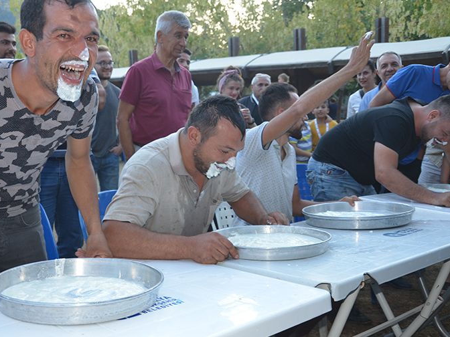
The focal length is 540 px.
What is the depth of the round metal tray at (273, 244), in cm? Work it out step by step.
Endpoints: (220, 234), (330, 234)
True span ≈ 36.7 cm
Span in pixels = 330 - 220 = 110 px
Distance = focal length × true span / span in pixels = 540 × 36.7 / 110 = 180.2 cm
